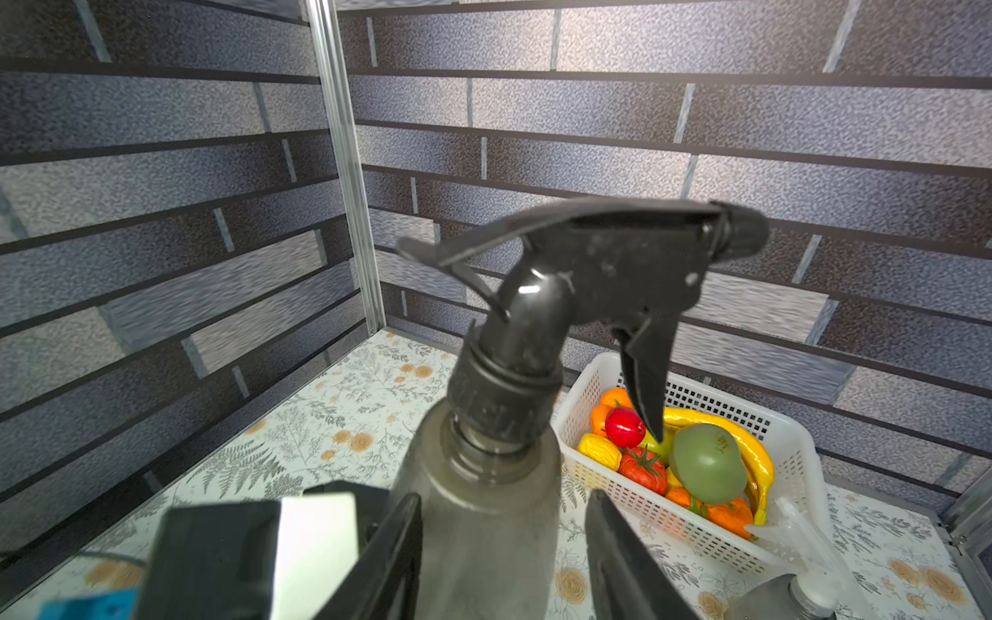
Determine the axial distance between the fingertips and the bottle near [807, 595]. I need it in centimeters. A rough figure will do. 12
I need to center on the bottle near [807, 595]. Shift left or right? right
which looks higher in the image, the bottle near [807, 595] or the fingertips the fingertips
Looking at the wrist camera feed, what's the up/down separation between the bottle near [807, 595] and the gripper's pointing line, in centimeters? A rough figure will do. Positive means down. 27
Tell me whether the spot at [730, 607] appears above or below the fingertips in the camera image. below
